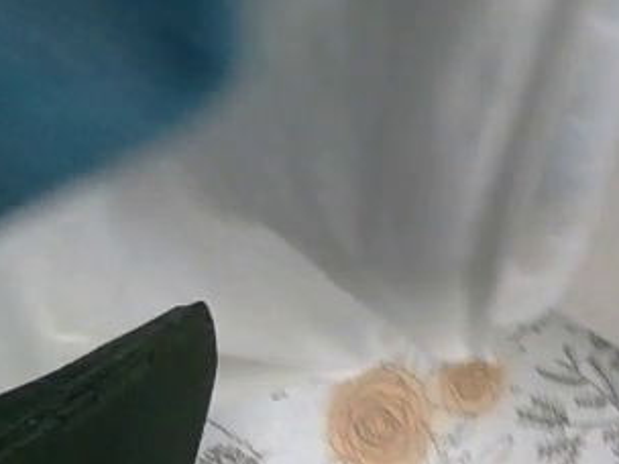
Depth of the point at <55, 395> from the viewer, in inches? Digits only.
4.1

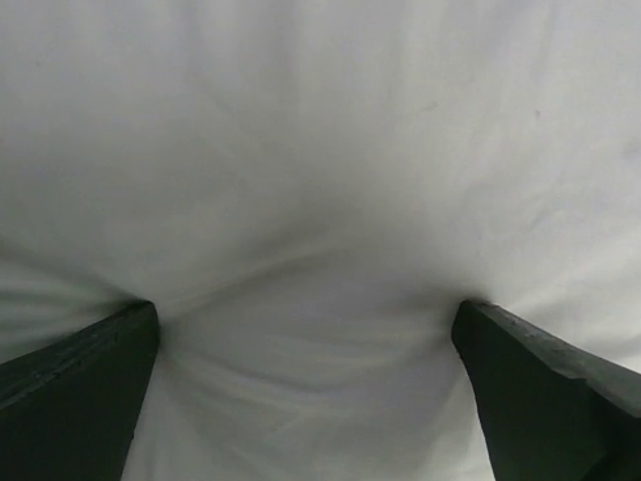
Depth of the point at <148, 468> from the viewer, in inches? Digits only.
5.2

